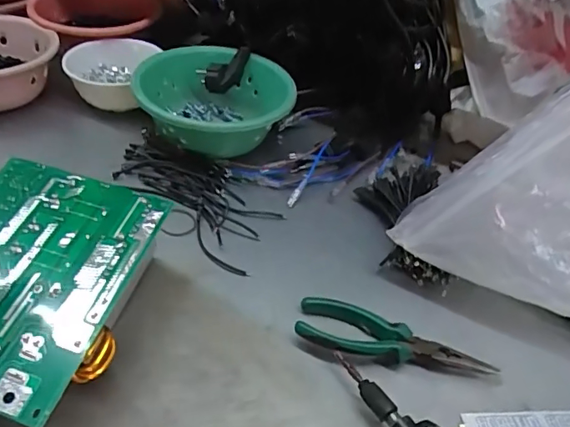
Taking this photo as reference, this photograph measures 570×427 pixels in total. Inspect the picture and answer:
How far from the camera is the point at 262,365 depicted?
15.46 inches

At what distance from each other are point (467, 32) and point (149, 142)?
47.1 cm

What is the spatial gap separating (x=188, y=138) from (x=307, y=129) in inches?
7.10

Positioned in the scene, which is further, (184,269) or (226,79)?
(226,79)

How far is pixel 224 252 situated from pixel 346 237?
4.95 inches

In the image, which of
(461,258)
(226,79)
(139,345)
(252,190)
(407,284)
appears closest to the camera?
(139,345)

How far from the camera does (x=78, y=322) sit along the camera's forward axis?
32.0 cm

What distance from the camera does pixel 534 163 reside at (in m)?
0.38

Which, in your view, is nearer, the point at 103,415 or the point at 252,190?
the point at 103,415

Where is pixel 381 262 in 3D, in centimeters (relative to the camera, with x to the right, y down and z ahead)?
(9.1, 4.7, 49.0)

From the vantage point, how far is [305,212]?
1.773 ft

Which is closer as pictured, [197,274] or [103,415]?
[103,415]

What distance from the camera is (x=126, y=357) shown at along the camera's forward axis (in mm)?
371

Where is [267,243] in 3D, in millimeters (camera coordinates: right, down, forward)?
(-18, 31, 498)

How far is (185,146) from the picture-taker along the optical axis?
0.55m

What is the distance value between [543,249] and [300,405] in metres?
0.21

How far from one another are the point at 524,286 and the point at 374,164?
0.769 feet

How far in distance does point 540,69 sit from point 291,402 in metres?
0.53

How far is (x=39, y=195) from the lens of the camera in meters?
0.39

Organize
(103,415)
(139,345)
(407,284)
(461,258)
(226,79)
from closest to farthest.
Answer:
(103,415)
(139,345)
(461,258)
(407,284)
(226,79)

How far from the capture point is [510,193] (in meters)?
0.39

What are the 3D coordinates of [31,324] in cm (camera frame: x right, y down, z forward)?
(-16.8, 7.3, 31.3)

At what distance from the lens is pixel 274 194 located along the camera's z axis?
0.55 meters
